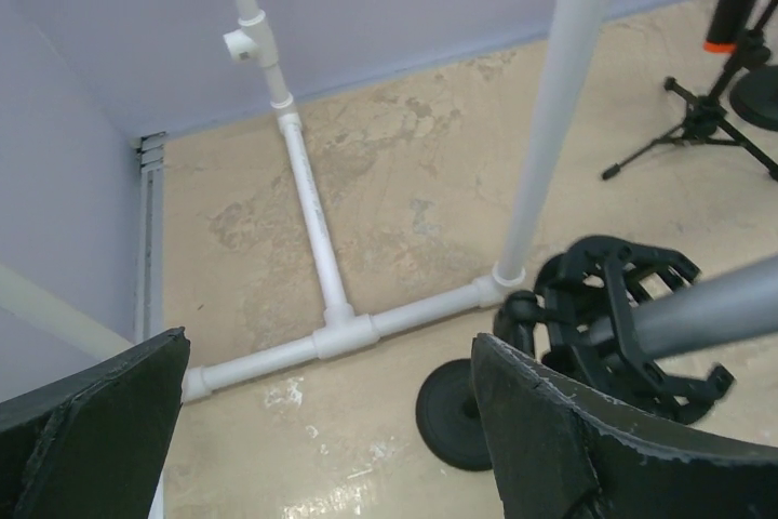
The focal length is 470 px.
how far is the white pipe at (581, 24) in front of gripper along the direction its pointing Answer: 6.8 in
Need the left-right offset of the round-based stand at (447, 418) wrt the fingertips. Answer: Right: 3.9 in
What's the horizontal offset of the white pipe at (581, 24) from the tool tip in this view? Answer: Right: 5.0 in
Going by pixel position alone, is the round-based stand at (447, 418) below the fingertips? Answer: Yes
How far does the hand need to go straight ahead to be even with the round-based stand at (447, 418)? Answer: 4.3 in
